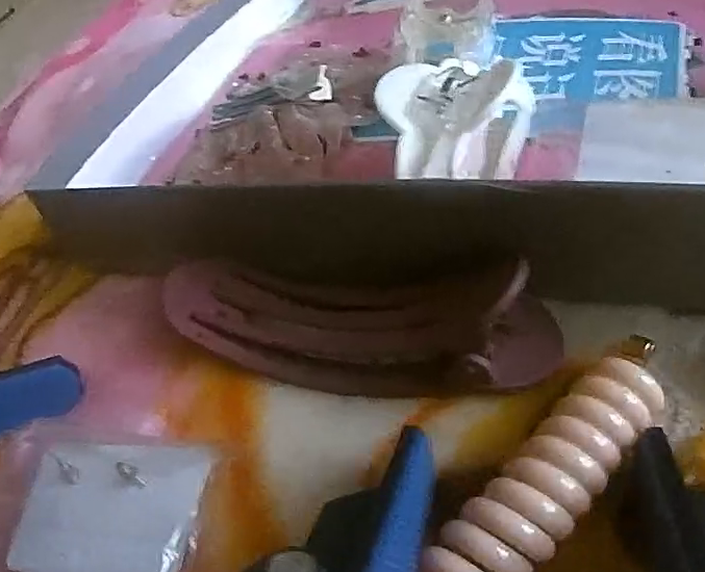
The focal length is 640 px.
- the spot at (235,495) observed depth (cm): 14.1
- Distance (the spot at (27,230), the spot at (488,82)) (cm): 23.3
- closer one (the spot at (488,82), the spot at (690,315)): spot at (690,315)
- distance from the spot at (235,495) to the spot at (85,498) (cm): 4.2
- the spot at (523,539) → the spot at (690,315) length (cm): 6.9
- the spot at (27,230) depth estimate (cm): 28.2
